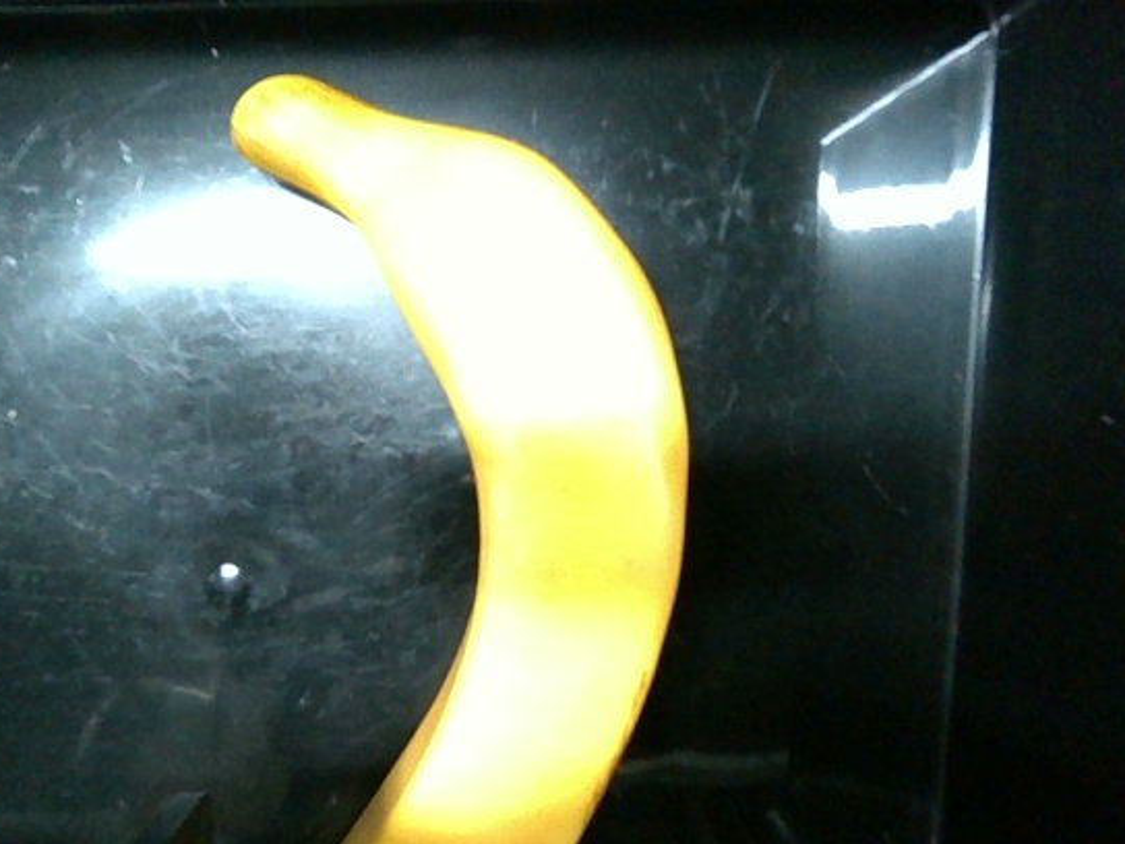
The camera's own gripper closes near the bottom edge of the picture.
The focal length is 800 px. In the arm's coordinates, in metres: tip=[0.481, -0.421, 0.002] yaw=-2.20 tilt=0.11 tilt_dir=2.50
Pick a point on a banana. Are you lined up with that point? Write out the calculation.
Banana: at (528, 305)
Spot straight below the gripper: (454, 808)
Gap right in the picture ≈ 0.016 m
Gap up in the picture ≈ 0.099 m
Picture right, in the arm's axes = (cos(yaw), sin(yaw)) = (cos(-2.20), sin(-2.20)) = (-0.589, -0.808)
Picture up, in the arm's axes = (-sin(yaw), cos(yaw)) = (0.808, -0.589)
Move = gap right · picture right + gap up · picture up = 0.016 · (-0.589, -0.808) + 0.099 · (0.808, -0.589) = (0.071, -0.071) m
Target = tip + move = (0.481, -0.421) + (0.071, -0.071) = (0.552, -0.492) m
Length of the move = √(0.071² + (-0.071)²) = 0.100 m
Lined up (within 0.02 m)? 0.100 ≥ 0.02, so no
